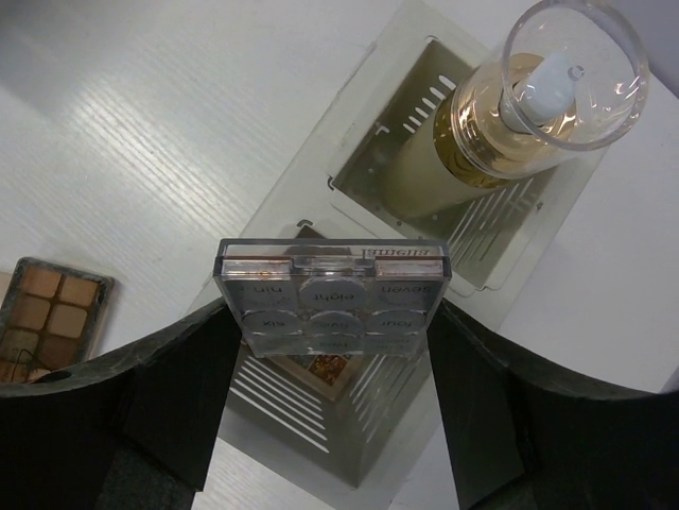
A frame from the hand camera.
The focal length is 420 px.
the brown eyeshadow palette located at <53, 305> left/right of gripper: Left.
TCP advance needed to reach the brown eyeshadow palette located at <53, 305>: 5.7 centimeters.
